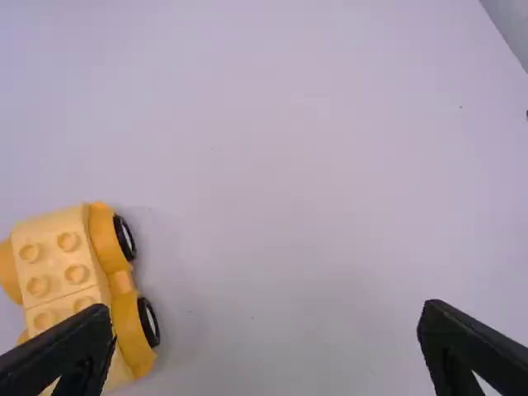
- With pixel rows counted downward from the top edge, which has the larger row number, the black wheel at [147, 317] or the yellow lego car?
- the black wheel
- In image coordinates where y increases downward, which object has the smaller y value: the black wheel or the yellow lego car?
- the yellow lego car
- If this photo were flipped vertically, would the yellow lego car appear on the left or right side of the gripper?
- left
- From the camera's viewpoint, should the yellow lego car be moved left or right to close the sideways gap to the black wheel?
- right
